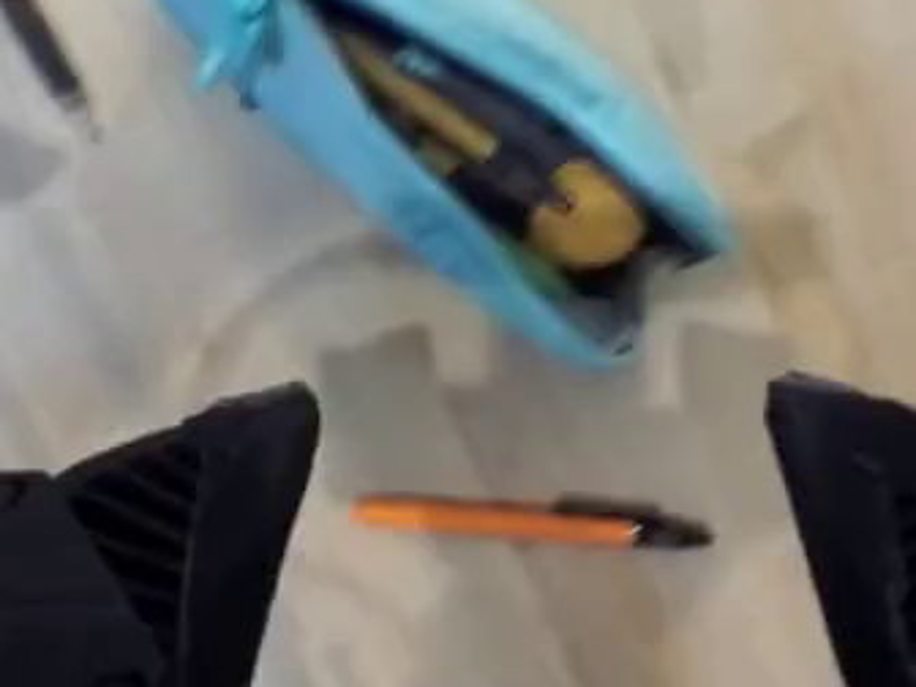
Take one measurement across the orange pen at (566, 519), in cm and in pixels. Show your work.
Real span ≈ 14.7 cm
Endpoints: (350, 509), (706, 527)
Apparent span = √((706 − 350)² + (527 − 509)²) = 356 px
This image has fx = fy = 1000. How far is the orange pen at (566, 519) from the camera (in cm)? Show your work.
Distance = focal length × real span ÷ apparent span = 1000 × 14.7 ÷ 356 = 41.3 cm
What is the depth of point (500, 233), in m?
0.368
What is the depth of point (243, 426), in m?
0.188
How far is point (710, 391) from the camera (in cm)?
40.9
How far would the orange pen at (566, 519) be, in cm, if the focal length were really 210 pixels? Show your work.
Distance = focal length × real span ÷ apparent span = 210 × 14.7 ÷ 356 = 8.7 cm
